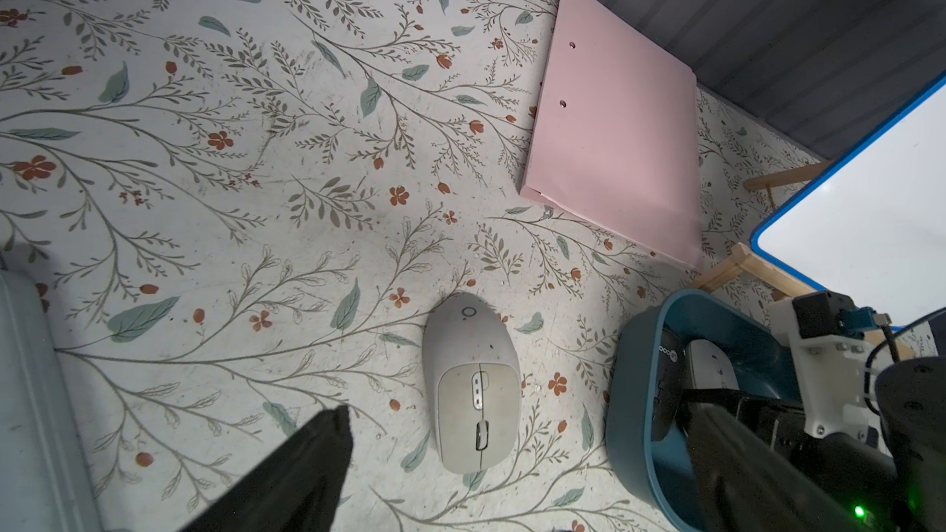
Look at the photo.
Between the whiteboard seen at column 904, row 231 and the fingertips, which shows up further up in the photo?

the whiteboard seen at column 904, row 231

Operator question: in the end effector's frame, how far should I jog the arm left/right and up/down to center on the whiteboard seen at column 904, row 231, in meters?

0.33 right and 0.06 down

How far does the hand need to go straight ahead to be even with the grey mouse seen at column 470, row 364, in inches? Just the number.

4

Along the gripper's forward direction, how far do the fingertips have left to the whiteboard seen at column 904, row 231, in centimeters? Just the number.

21

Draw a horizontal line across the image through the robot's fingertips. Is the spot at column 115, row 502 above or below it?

below

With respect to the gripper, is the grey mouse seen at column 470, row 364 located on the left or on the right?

left

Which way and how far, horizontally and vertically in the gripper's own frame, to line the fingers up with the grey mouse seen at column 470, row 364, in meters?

0.03 left and 0.10 down

